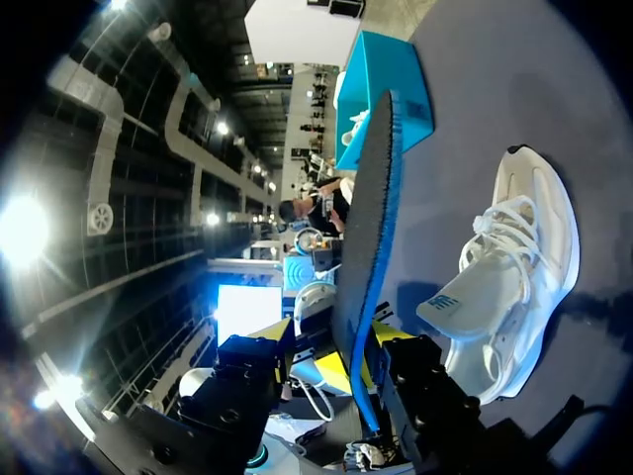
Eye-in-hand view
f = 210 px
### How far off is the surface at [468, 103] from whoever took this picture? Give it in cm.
~22.5 cm.

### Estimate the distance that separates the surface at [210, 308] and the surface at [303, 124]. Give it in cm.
~752.1 cm.

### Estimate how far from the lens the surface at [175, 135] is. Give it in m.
~4.079 m.

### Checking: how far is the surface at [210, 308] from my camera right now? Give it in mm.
~6534 mm.

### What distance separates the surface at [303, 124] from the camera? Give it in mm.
~6535 mm.

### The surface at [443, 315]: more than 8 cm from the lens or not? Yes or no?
Yes.

